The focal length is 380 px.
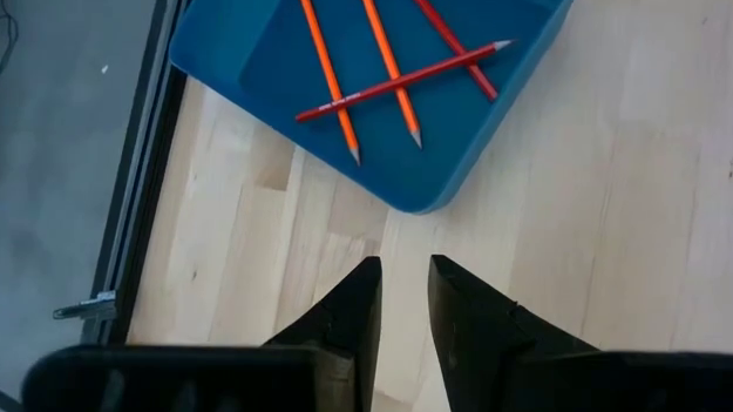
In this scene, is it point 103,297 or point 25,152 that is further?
point 25,152

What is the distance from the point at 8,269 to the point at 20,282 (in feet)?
0.413

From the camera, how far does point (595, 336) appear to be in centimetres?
23.1

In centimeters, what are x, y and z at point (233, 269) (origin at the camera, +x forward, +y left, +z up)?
(33.8, 11.8, -5.7)

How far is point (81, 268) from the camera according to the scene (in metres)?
1.735

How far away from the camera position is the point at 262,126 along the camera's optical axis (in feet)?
1.132

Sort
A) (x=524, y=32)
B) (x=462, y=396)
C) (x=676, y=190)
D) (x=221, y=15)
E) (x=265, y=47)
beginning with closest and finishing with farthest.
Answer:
(x=462, y=396) < (x=676, y=190) < (x=524, y=32) < (x=221, y=15) < (x=265, y=47)

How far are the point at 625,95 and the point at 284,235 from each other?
0.878ft

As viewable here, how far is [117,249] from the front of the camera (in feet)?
1.216

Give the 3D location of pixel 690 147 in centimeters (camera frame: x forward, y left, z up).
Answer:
(22.4, -19.4, 3.5)

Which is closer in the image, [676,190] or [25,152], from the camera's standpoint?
[676,190]

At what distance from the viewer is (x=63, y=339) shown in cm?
172.0

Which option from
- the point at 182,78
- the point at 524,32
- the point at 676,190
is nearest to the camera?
the point at 676,190

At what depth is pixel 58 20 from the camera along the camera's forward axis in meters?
2.016

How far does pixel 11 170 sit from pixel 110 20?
0.983 meters

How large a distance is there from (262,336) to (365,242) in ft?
0.401

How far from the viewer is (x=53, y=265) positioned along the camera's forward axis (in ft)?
5.946

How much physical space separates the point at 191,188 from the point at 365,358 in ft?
1.140

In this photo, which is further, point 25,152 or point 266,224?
point 25,152

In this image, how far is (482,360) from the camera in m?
0.066

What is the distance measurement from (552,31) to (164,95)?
13.63 inches

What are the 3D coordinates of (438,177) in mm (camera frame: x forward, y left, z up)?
(278, -52, 21)

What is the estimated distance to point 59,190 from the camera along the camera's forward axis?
1.862m
